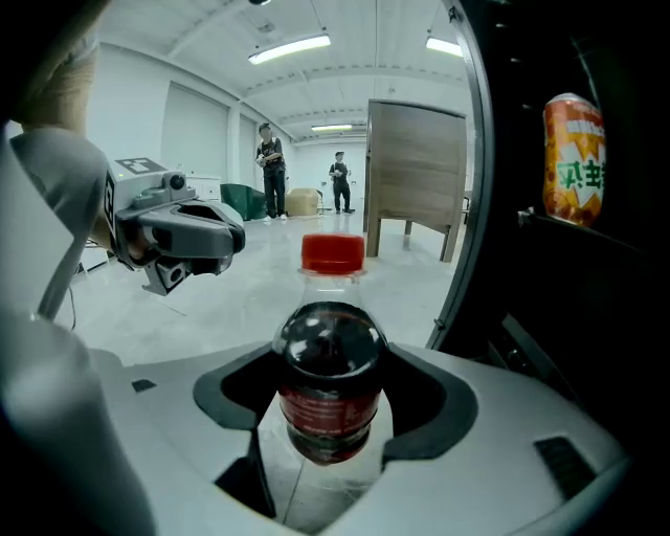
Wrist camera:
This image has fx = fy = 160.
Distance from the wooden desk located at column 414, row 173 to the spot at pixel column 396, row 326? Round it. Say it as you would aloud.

Twenty-six inches

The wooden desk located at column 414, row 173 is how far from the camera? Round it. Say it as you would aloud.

Twenty-four inches

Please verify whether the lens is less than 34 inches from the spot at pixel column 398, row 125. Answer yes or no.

Yes

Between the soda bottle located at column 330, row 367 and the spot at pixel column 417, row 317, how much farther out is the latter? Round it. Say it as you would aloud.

Eleven inches

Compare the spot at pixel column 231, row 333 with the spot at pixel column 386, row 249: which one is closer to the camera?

The spot at pixel column 231, row 333

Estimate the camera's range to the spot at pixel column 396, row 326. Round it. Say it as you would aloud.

Thirteen inches

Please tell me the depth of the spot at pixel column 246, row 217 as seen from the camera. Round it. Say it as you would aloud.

Ninety-two inches

